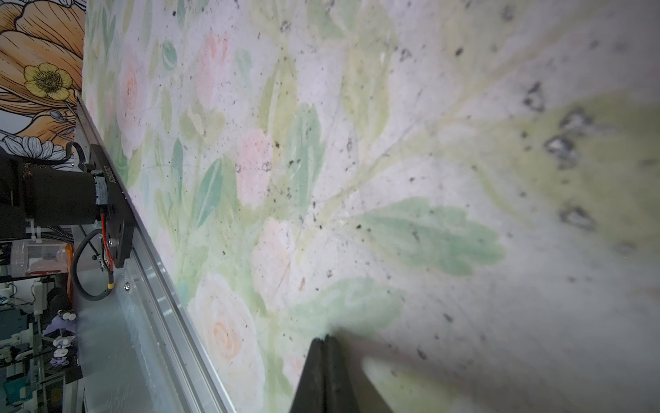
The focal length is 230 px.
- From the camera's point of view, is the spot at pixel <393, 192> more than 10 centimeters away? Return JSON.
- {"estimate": false}
